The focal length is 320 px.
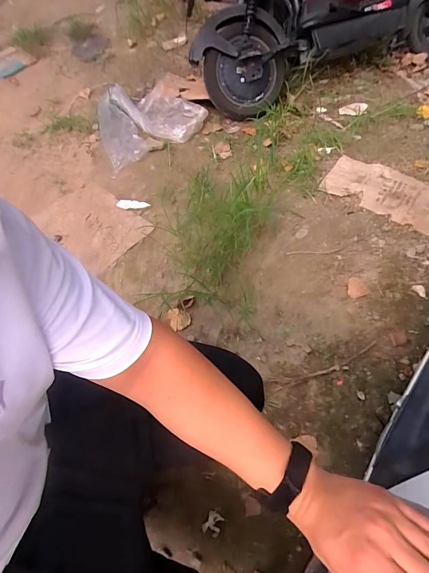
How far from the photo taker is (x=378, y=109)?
130.8cm

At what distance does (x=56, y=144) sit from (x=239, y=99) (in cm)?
80.0

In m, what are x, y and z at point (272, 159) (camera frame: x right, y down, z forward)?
(0.212, -0.462, 1.176)

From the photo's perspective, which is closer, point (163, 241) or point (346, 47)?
point (163, 241)

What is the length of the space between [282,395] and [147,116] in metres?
1.243

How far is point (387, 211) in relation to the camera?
3.503 ft

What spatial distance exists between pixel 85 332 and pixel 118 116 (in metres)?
1.332

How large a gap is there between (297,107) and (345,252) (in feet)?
2.210

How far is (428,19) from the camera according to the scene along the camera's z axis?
133.3 cm

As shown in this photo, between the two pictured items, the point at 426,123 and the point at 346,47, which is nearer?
the point at 426,123

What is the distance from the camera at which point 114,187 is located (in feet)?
3.997

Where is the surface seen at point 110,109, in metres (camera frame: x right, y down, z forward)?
(-0.434, -0.741, 1.351)

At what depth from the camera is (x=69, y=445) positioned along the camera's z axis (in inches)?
16.97

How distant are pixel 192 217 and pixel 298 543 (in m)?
0.882

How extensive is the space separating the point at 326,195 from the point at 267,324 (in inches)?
20.41

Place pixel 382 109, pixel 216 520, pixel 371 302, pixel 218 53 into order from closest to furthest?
pixel 216 520 → pixel 371 302 → pixel 218 53 → pixel 382 109

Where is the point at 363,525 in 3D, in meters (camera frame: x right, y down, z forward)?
(0.130, 0.208, 0.282)

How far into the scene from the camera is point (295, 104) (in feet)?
4.245

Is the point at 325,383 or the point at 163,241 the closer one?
the point at 325,383

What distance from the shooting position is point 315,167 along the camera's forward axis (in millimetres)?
1155

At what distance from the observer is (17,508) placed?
1.200 ft

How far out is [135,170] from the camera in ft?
4.171

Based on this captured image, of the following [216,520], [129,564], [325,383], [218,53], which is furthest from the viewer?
[218,53]
